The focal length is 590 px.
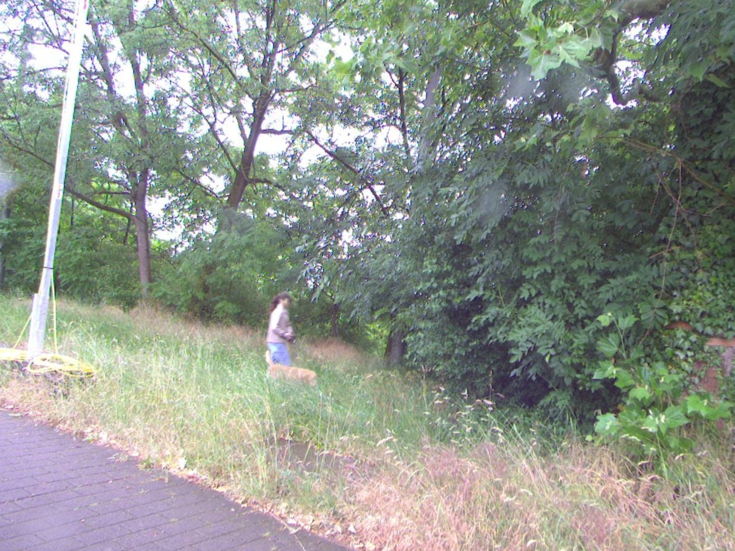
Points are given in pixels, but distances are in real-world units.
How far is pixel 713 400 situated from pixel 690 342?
0.64 m

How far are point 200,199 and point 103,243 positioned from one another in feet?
16.0

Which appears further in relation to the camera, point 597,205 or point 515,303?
point 515,303

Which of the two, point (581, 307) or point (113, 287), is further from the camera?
point (113, 287)

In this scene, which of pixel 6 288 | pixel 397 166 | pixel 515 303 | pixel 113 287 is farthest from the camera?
pixel 6 288

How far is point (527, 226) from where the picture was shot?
14.9ft

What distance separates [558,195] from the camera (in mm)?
4118

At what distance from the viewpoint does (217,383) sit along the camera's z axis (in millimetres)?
7427

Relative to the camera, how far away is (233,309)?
15060 millimetres

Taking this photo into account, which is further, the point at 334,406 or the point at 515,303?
the point at 334,406

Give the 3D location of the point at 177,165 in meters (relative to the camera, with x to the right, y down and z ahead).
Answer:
(-4.86, -2.70, 16.16)

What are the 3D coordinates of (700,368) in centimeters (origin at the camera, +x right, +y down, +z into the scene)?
(232, 61, 391)

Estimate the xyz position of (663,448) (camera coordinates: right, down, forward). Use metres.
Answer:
(1.90, 1.07, 3.60)

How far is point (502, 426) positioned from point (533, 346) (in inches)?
71.4

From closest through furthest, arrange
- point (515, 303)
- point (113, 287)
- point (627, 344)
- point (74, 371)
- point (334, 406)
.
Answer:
point (627, 344)
point (515, 303)
point (74, 371)
point (334, 406)
point (113, 287)

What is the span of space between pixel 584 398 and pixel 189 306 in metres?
12.2

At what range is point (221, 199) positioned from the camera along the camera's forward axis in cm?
1890

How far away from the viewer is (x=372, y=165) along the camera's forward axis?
5202 mm

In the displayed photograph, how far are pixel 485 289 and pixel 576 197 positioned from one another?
47.7 inches

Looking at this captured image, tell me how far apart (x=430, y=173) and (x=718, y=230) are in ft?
7.60

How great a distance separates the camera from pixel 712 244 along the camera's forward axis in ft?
13.1

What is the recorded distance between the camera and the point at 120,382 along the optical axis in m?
6.09

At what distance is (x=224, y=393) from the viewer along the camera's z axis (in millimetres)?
6387
